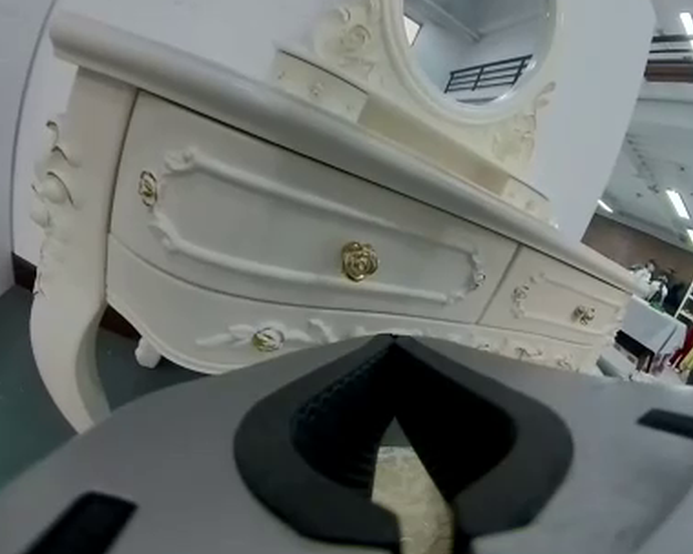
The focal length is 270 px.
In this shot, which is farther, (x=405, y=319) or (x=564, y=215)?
(x=564, y=215)

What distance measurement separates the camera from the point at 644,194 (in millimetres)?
2798

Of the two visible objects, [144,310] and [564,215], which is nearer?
[144,310]

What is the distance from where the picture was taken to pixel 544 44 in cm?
46.5

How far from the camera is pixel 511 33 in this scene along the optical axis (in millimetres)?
478

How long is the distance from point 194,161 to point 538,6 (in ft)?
3.15

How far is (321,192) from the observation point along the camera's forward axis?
19.3cm

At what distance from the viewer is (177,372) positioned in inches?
30.03

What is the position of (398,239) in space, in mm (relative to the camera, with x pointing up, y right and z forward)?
(32, 45, 237)

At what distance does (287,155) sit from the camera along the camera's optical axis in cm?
17.3

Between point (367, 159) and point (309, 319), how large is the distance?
15.2 centimetres

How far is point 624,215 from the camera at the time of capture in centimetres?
347.5

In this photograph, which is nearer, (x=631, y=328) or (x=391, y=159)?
(x=391, y=159)

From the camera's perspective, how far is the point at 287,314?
0.811 ft

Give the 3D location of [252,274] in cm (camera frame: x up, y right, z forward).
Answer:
(0.1, -7.1, 21.2)

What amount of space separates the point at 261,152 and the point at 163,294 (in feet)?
0.47

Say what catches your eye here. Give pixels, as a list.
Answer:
- seat (414, 503)

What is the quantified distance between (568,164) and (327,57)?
82.6 cm
